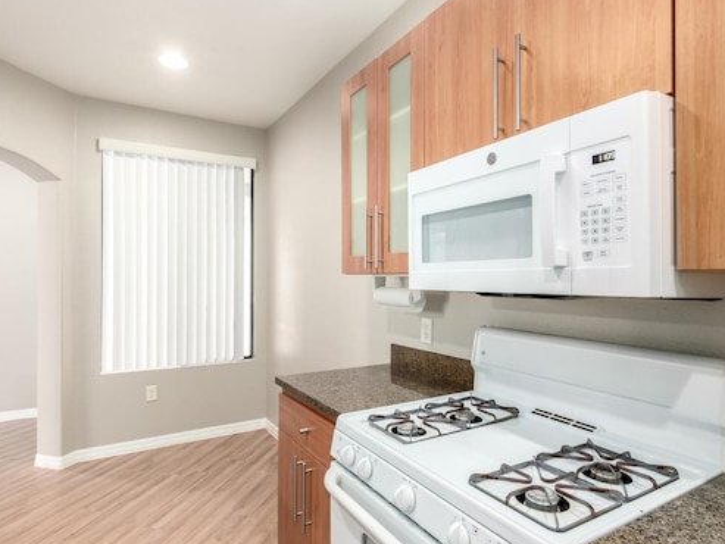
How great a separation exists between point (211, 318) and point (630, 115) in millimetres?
3404

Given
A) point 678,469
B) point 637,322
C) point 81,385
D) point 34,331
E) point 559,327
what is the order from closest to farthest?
point 678,469 < point 637,322 < point 559,327 < point 81,385 < point 34,331

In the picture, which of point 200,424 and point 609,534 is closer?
point 609,534

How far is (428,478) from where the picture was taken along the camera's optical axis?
3.34 ft

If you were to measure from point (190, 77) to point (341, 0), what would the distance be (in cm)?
125

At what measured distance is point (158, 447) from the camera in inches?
136

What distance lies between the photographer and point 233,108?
11.2 feet

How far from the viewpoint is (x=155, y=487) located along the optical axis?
283 centimetres

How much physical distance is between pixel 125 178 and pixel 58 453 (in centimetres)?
198

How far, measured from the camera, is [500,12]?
4.09ft

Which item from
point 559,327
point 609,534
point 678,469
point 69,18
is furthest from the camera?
point 69,18

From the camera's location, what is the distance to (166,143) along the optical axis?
11.5ft

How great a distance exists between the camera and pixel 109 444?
10.8 feet

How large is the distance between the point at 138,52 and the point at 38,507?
265 centimetres

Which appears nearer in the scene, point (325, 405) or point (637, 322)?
point (637, 322)

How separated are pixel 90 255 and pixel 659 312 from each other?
3403 mm

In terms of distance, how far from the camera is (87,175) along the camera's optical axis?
322cm

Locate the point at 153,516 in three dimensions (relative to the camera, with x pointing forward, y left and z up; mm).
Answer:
(2480, 1150, -1345)

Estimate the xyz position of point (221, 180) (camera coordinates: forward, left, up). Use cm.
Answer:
(375, 117, 76)

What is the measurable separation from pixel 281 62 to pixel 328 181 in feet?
2.45

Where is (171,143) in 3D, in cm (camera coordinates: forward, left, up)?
(352, 149, 100)

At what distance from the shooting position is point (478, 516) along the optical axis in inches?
34.9

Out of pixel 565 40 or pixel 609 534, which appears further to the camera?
pixel 565 40
